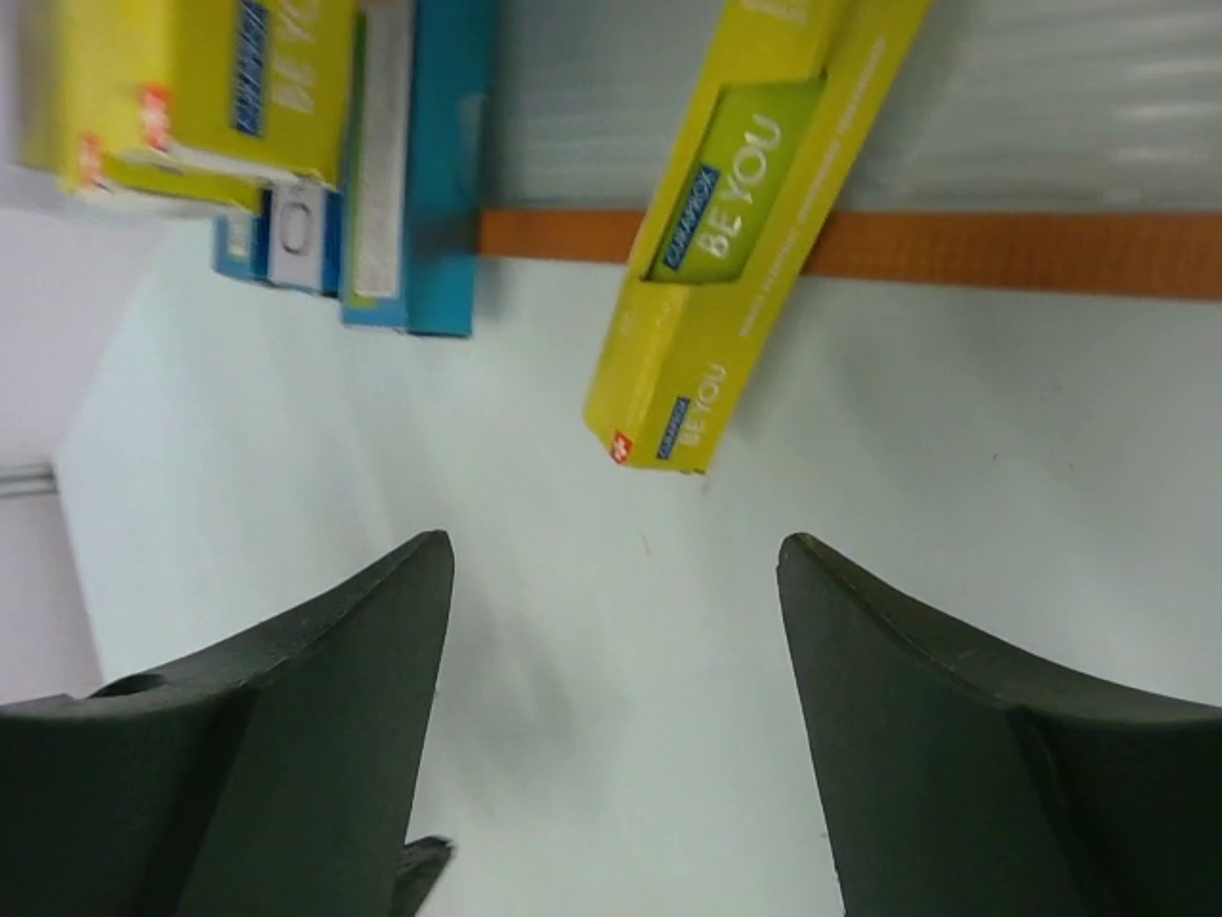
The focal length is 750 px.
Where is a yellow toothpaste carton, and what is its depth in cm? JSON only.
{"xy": [799, 71], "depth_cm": 19.7}
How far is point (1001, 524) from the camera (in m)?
0.22
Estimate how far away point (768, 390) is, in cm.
26.5
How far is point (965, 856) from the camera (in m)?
0.07
